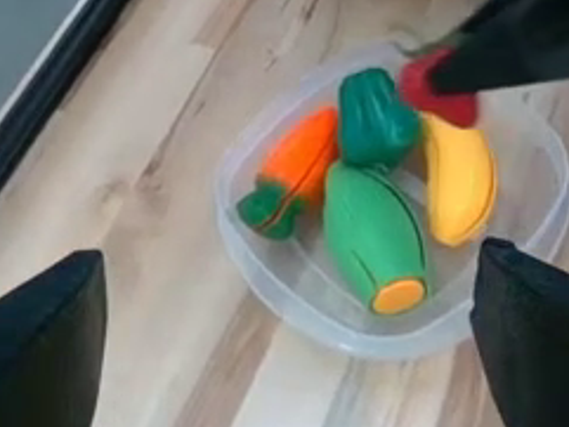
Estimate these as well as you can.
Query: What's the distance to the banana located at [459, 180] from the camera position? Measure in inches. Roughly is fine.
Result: Roughly 17 inches.
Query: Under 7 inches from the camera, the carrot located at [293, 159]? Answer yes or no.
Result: no
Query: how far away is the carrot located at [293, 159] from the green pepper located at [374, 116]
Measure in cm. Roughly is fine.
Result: Straight line: 5 centimeters.
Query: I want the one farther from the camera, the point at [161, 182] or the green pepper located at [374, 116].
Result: Looks like the point at [161, 182].
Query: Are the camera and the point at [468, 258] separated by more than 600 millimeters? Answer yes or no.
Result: no
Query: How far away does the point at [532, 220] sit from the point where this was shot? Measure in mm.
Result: Estimated at 442 millimeters.
